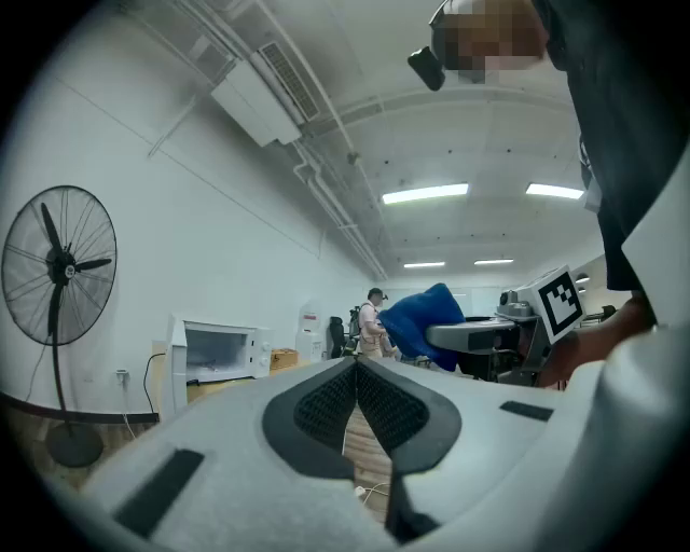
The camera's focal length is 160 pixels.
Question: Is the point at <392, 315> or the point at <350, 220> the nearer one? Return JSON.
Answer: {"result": "point at <392, 315>"}

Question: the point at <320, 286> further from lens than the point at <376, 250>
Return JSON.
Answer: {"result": false}

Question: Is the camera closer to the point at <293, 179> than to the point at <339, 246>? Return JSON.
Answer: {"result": true}

